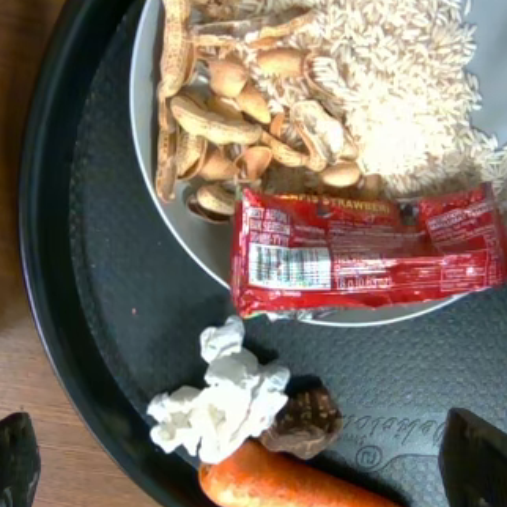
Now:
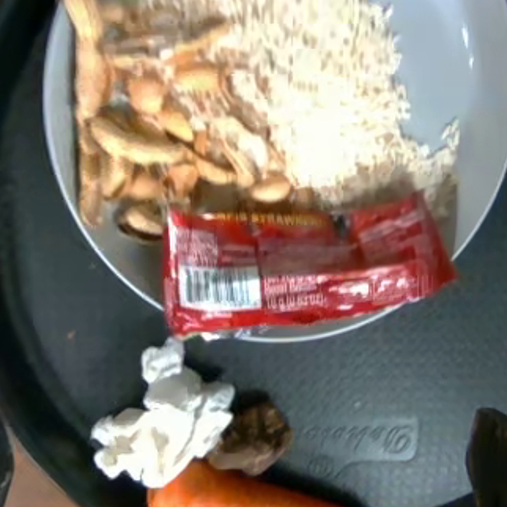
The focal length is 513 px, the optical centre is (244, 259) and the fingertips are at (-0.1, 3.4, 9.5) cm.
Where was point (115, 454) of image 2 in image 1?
[172, 429]
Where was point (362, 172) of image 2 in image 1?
[431, 162]
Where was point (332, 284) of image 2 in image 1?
[401, 269]
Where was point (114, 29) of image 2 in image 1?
[198, 11]
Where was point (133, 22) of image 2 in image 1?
[217, 5]
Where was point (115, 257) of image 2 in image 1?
[186, 234]
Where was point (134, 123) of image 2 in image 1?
[212, 105]
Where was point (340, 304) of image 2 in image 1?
[408, 289]
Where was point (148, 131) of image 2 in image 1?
[226, 112]
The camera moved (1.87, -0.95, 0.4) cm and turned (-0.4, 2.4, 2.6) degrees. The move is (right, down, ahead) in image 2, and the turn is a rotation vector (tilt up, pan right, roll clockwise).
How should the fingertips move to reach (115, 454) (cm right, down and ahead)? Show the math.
Same point in image 1: (172, 429)
Lens distortion: small
With the camera's turn undone = (172, 429) rotated by (0.4, -2.4, -2.6) degrees = (158, 430)
Parallax in x = 158 - 115 = 43 px
Pixels from centre = 158 - 244 = -86 px
Depth = (focal length × move right - pixels from centre × move ahead) / parallax = (513 × 1.87 - (-86) × 0.4) / 43 = (959.31 - (-34.4)) / 43 = 993.71 / 43 = 23.1 cm
Right of the camera = (x - centre x) × depth / focal length = (115 - 244) × 23.1 / 513 = -5.8 cm
Down from the camera = (y - centre y) × depth / focal length = (454 - 259) × 23.1 / 513 = 8.8 cm
From the fingertips = (right, down, depth) - fingertips = (-5.8, 8.8, 23.1) - (-0.1, 3.4, 9.5) = (-5.7, 5.4, 13.6) cm
Would closing now pinch that exact spot? no
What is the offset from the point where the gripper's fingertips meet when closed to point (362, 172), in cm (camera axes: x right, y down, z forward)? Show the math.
Same point in image 1: (431, 162)
Lens distortion: small
With the camera's turn undone = (431, 162) rotated by (0.4, -2.4, -2.6) degrees = (403, 152)
Parallax in x = 403 - 362 = 41 px
Pixels from centre = 403 - 244 = 159 px
Depth = (focal length × move right - pixels from centre × move ahead) / parallax = (513 × 1.87 - 159 × 0.4) / 41 = (959.31 - 63.6) / 41 = 895.71 / 41 = 21.8 cm
Right of the camera = (x - centre x) × depth / focal length = (362 - 244) × 21.8 / 513 = 5.0 cm
Down from the camera = (y - centre y) × depth / focal length = (172 - 259) × 21.8 / 513 = -3.7 cm
From the fingertips = (right, down, depth) - fingertips = (5.0, -3.7, 21.8) - (-0.1, 3.4, 9.5) = (5.1, -7.1, 12.3) cm
Would closing now pinch that exact spot? no
